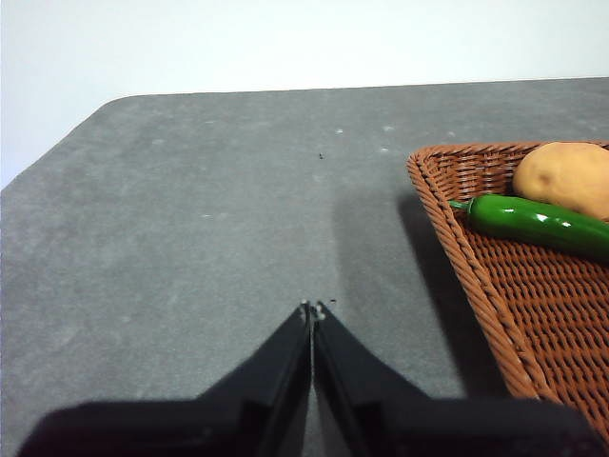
Input: Which has the lower depth value, the spot at 138,262 or the spot at 283,204?
Output: spot at 138,262
Input: Which has the lower depth value, the spot at 570,389 or the spot at 141,262?
Output: spot at 570,389
Input: What distance separates the spot at 424,170 from the camera? I need it in inches. Digits only.
Output: 13.0
Input: Estimate the camera's range to the spot at 501,262. I need it in inches. Digits only.
Output: 12.3
Input: Along the viewing direction, how far away is the spot at 476,231? I need it in inches. Digits only.
Output: 13.4
Input: Say how far the spot at 476,231 is from the spot at 570,389. I need it in inches. Digits only.
Output: 5.6
